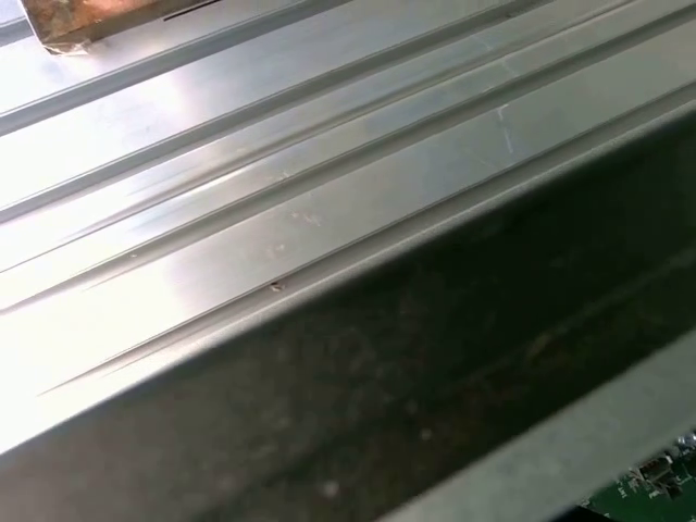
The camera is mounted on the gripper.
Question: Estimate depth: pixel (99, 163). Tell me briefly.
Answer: Roughly 194 mm.

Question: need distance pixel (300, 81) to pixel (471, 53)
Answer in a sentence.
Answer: It's about 88 mm.

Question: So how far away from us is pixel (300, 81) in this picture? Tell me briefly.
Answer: 208 mm, roughly.

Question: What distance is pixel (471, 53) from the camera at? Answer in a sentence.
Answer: Its depth is about 218 mm.

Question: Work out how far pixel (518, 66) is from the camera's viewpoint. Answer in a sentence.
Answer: It's about 218 mm away.

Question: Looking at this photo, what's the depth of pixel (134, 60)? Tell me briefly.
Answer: Close to 199 mm.

